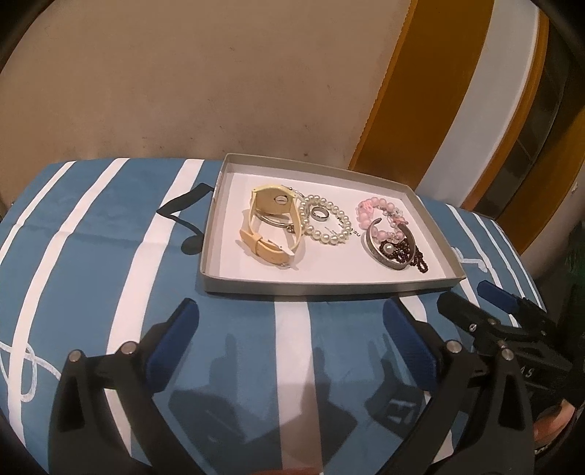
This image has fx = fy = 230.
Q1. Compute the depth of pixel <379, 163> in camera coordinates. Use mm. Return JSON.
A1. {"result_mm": 364}

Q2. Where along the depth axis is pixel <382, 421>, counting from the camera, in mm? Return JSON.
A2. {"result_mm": 122}

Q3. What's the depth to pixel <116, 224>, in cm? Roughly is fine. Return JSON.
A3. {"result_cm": 19}

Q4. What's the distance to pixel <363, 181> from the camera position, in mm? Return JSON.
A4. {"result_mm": 329}

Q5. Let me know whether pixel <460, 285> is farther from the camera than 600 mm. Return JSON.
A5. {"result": false}

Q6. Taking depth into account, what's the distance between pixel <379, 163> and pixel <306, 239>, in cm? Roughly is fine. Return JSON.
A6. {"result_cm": 23}

